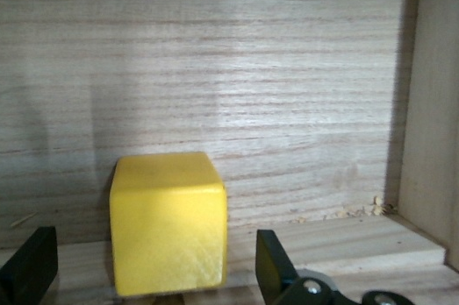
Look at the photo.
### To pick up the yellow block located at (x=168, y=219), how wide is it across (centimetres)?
Probably around 5.0 cm.

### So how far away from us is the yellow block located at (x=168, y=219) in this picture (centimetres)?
14.4 cm or so.

